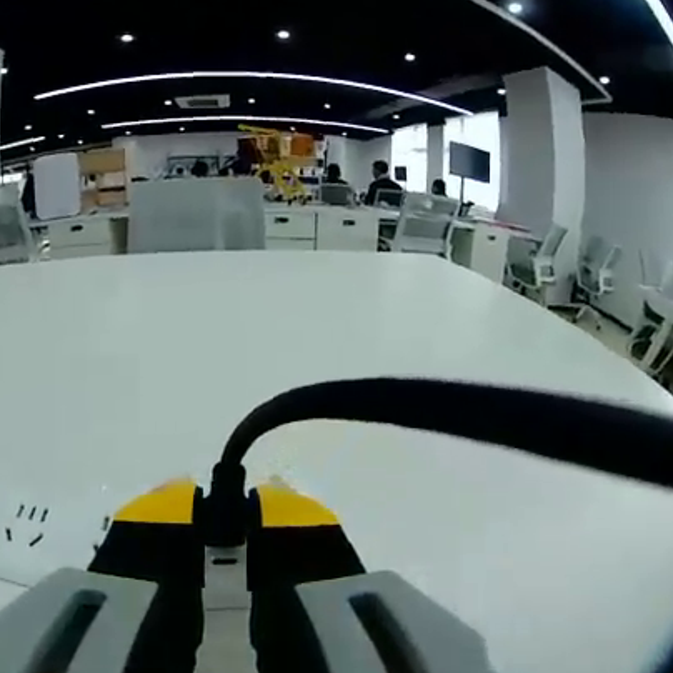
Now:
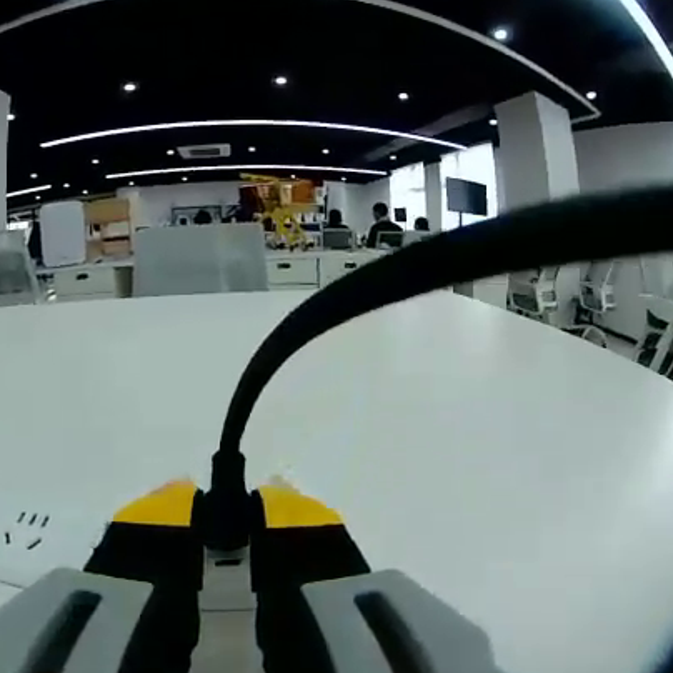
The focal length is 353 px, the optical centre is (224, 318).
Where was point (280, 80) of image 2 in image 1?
[283, 34]
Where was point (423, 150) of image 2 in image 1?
[428, 112]
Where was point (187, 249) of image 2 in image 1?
[184, 202]
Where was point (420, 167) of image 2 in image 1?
[423, 128]
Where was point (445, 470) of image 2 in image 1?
[441, 465]
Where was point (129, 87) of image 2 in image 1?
[126, 38]
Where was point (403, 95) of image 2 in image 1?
[410, 56]
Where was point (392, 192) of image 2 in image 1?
[393, 150]
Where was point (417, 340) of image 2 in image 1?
[417, 314]
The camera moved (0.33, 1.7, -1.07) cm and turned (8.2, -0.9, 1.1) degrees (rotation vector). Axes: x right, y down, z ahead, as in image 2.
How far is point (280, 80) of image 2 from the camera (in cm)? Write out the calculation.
In image 1: (283, 34)
Lens distortion: too large to triangulate
Estimated depth: about 350.7 cm
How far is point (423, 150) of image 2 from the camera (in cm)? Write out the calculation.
In image 1: (428, 112)
Lens distortion: too large to triangulate
Estimated depth: about 493.5 cm
